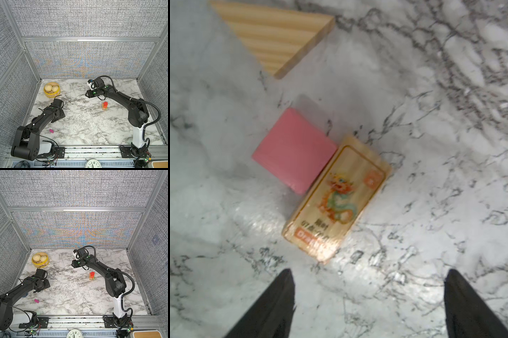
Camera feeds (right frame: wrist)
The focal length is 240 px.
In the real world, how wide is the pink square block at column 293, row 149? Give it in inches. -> Approximately 1.2 in.
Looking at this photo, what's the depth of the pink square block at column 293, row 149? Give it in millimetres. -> I'd say 116 mm.
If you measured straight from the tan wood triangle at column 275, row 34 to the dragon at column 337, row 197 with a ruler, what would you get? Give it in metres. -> It's about 0.078 m.
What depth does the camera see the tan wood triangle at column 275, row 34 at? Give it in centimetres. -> Close to 10.9 cm.
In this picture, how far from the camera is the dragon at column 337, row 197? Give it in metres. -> It's roughly 0.121 m from the lens.
